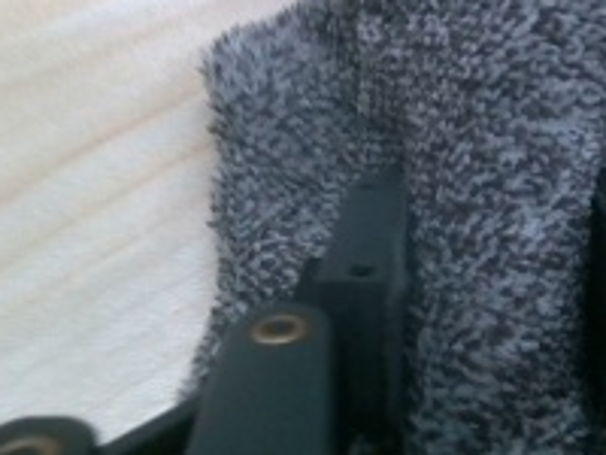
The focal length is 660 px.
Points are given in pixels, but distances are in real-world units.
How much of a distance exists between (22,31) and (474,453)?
0.118m

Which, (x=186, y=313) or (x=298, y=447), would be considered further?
(x=186, y=313)

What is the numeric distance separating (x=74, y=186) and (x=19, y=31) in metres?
0.037

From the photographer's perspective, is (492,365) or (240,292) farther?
(240,292)

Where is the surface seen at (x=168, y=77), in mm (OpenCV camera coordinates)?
(-26, -30, 138)

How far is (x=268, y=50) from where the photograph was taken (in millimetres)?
107

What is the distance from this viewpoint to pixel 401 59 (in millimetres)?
81

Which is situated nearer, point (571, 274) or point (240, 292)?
point (571, 274)

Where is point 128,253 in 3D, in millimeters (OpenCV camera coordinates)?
(-29, 4, 123)

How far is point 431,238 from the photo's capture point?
3.05 inches

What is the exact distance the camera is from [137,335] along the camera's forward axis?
0.118 m

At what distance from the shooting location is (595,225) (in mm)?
75

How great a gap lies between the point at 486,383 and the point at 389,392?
0.013 meters

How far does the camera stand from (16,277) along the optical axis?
0.396 ft

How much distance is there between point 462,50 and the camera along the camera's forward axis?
76 mm

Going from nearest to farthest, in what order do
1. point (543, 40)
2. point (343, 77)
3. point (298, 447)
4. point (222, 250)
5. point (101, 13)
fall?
1. point (298, 447)
2. point (543, 40)
3. point (343, 77)
4. point (222, 250)
5. point (101, 13)

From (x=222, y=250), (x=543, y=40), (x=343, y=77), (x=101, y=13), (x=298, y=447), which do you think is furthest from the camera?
(x=101, y=13)

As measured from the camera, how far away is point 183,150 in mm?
132

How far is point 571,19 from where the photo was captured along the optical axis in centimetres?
7.5

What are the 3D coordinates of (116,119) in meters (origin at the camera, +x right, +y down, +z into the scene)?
(-0.035, -0.021, 0.134)

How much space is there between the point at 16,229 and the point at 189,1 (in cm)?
5.9

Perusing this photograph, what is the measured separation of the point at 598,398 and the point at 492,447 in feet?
0.049
